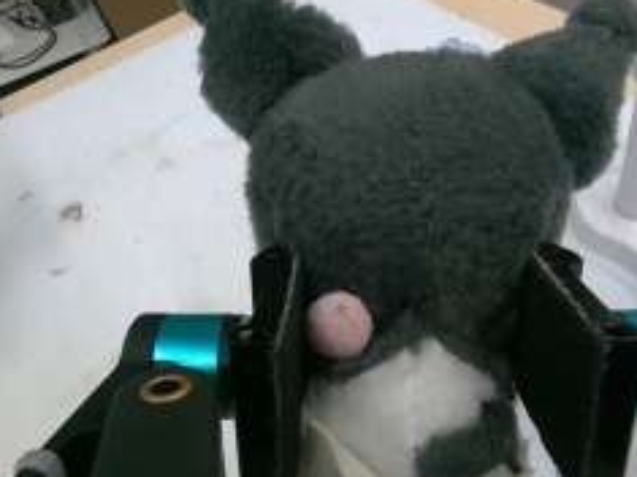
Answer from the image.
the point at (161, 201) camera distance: 404 millimeters
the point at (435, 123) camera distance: 84 millimeters
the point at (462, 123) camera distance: 84 millimeters
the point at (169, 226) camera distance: 384 millimeters
